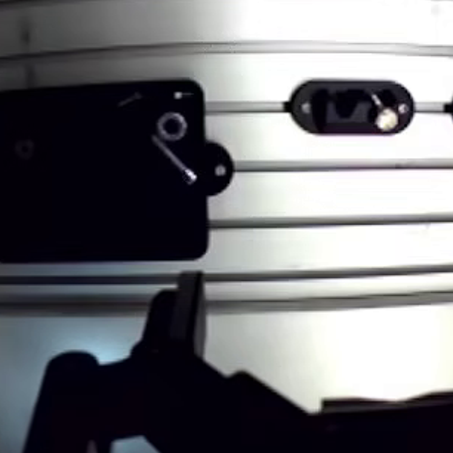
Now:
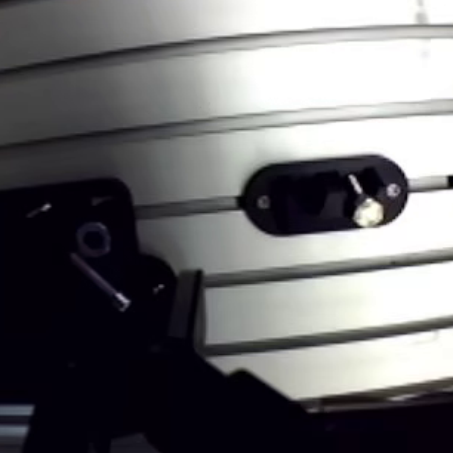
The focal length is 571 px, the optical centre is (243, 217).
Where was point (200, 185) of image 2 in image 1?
[257, 91]
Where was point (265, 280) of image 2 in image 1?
[300, 169]
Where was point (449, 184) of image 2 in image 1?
[444, 110]
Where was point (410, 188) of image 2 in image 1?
[416, 109]
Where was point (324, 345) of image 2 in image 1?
[339, 226]
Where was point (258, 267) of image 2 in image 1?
[297, 157]
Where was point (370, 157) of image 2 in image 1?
[387, 82]
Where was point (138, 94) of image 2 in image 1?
[216, 17]
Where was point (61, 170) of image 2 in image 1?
[148, 71]
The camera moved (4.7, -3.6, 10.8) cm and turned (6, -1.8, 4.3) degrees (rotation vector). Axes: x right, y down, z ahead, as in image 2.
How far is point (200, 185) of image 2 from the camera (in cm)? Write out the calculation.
In image 1: (257, 91)
Lens distortion: small
With the camera's turn undone = (257, 91) rotated by (-6, 1.8, -4.3) degrees = (267, 151)
Shift in x = 267 - 200 = 67 px
Pixels from centre = 267 - 243 = 24 px
Depth = (focal length × move right - pixels from centre × move ahead) / shift = (571 × 4.7 - 24 × 10.8) / 67 = (2683.7 - 259.2) / 67 = 2424.5 / 67 = 36.2 cm
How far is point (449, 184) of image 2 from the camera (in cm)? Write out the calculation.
In image 1: (444, 110)
Lens distortion: too large to triangulate
Depth ≈ 36.5 cm
